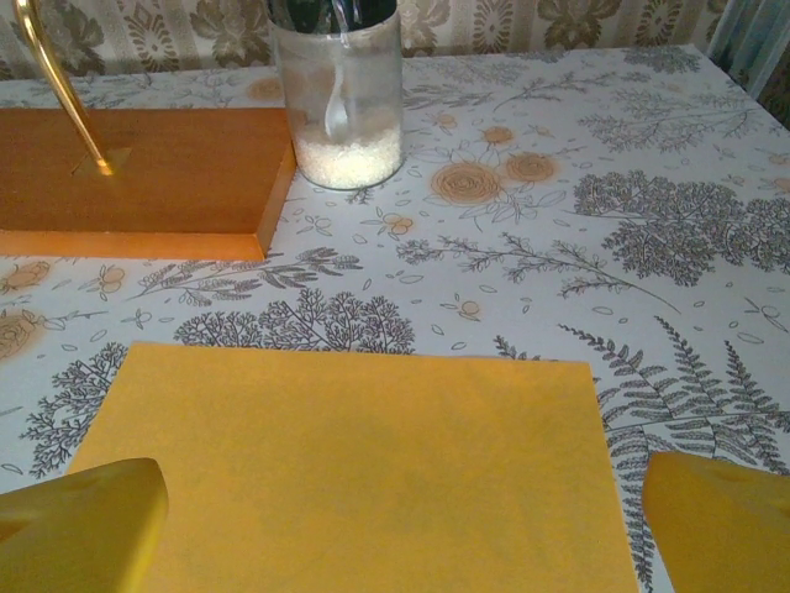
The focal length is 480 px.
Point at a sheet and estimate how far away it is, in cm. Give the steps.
Pixel: (359, 470)
Opposite edges: (70, 468), (611, 468)
Apparent span = 611 - 70 = 541 px
Real span ≈ 19.5 cm
Distance = focal length × real span / apparent span = 480 × 19.5 / 541 = 17.3 cm
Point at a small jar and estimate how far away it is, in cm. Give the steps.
Pixel: (336, 100)
Opposite edges: (284, 95), (401, 92)
Apparent span = √((401 - 284)² + (95 - 92)²) = 117 px
Real span ≈ 6.1 cm
Distance = focal length × real span / apparent span = 480 × 6.1 / 117 = 25.0 cm
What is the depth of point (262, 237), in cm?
23.8
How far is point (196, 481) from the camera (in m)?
0.17
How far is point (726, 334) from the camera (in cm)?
20.6
